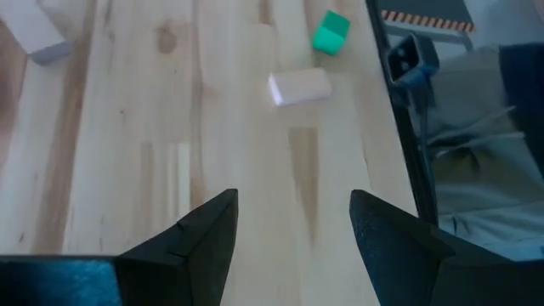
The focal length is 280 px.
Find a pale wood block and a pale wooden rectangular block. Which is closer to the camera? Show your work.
Pale wood block: pixel (42, 42), depth ≈ 22.2 cm
Pale wooden rectangular block: pixel (299, 86), depth ≈ 29.0 cm
Compare the depths: 22.2 < 29.0
Closer: pale wood block
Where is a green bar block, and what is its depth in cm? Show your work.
Pixel: (331, 33)
Edges: (318, 27), (345, 39)
Size in pixels = √((345 - 318)² + (39 - 27)²) = 30 px
Physical size ≈ 3.1 cm
Distance from the camera = focal length · physical size / size in pixels = 280 · 3.1 / 30 = 28.9 cm
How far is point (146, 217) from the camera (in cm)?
21.4
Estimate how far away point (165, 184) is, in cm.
22.6
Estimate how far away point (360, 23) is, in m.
0.352
